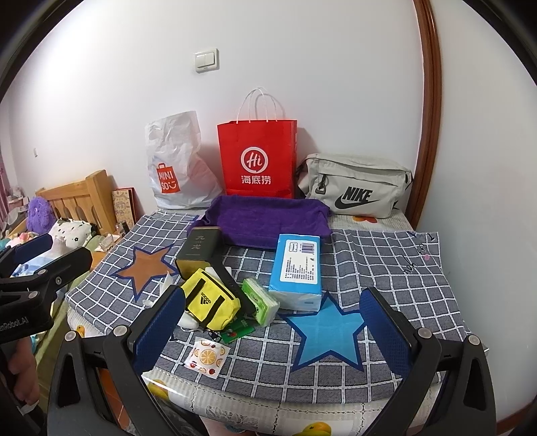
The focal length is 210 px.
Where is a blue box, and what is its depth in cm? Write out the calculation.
Position in the image: (295, 279)
Edge pixels: (272, 270), (320, 274)
Size in pixels = √((320 - 272)² + (274 - 270)²) = 48 px
True size ≈ 8.6 cm
Distance = focal length × true size / size in pixels = 210 × 8.6 / 48 = 37.6 cm
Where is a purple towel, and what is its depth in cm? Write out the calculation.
Position in the image: (248, 221)
Edge pixels: (198, 219), (328, 226)
Size in pixels = √((328 - 198)² + (226 - 219)²) = 130 px
True size ≈ 35.9 cm
Distance = focal length × true size / size in pixels = 210 × 35.9 / 130 = 58.0 cm
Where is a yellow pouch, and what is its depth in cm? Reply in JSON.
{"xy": [211, 303], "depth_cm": 31.0}
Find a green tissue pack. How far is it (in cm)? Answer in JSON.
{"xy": [267, 306], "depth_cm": 30.4}
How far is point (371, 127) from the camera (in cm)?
60.6
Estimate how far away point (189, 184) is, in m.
0.601
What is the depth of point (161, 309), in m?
0.078
